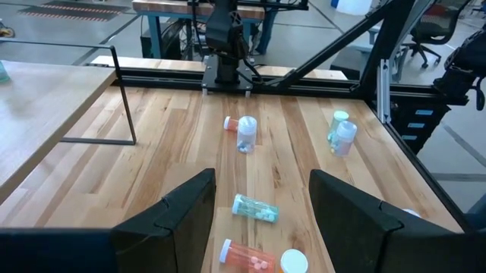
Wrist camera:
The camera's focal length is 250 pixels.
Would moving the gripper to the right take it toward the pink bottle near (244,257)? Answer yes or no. No
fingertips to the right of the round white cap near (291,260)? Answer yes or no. No
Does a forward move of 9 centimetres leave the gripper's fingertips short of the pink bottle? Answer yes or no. Yes
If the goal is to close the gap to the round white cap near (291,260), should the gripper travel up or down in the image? Down
